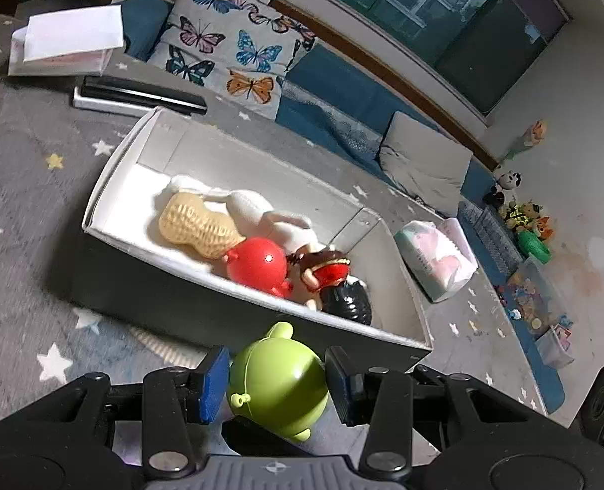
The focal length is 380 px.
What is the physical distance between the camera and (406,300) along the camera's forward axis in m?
0.349

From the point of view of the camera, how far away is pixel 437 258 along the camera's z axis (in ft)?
1.693

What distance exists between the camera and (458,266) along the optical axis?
1.676ft

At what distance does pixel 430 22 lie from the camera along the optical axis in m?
2.376

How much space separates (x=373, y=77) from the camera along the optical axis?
2128mm

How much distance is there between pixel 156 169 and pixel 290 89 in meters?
1.656

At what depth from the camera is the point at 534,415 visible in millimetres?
67

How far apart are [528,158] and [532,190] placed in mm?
292

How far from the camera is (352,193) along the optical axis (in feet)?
2.031

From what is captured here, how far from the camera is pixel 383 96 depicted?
198.6 cm

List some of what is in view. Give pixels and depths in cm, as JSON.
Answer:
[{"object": "peanut", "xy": [195, 228], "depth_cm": 29.0}, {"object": "red ball", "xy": [258, 260], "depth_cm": 28.6}, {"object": "white box", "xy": [115, 173], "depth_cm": 23.6}, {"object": "green toy", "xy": [280, 384], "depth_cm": 14.3}, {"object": "black toy", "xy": [348, 304], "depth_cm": 29.8}]

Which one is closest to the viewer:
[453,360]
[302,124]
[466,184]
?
[453,360]

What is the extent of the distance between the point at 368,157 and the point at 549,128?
1579 millimetres

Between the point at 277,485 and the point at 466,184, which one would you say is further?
the point at 466,184

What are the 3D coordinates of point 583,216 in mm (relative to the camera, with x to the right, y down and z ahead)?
(1801, -208, 1874)

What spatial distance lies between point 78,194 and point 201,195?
112 millimetres

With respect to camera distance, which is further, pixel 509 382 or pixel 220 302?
pixel 509 382

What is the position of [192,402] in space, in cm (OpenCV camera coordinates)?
(-3.1, 4.5, 9.7)
